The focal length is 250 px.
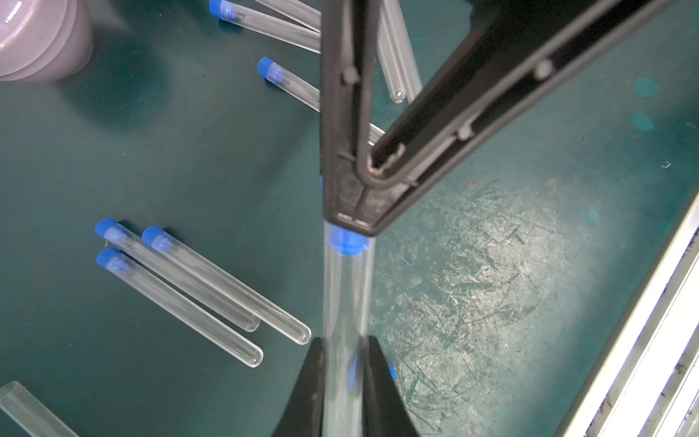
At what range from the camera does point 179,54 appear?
228 mm

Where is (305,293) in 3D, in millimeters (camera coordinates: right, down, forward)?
(-35, 57, 205)

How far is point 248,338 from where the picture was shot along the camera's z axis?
204 millimetres

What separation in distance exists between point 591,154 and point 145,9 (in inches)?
16.19

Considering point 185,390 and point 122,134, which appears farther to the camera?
point 122,134

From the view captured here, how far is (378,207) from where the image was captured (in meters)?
0.07

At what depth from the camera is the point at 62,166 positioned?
0.734ft

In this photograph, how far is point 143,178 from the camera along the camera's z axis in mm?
220

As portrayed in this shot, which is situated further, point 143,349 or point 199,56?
point 199,56

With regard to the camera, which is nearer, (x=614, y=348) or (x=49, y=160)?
(x=614, y=348)

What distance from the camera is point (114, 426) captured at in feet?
0.67

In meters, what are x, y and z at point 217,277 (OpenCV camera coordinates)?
(-0.109, 0.045, 0.209)

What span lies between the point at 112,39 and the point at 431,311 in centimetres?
36.7

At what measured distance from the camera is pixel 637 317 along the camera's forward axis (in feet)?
0.64

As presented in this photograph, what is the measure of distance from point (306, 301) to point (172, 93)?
21.2 cm

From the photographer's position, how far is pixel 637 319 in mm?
194

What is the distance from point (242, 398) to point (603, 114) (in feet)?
1.18

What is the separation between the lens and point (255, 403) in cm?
20.0

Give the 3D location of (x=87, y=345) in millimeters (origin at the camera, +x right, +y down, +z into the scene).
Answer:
(-219, 100, 209)

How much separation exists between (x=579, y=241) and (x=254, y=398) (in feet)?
0.91

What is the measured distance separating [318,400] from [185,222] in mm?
205
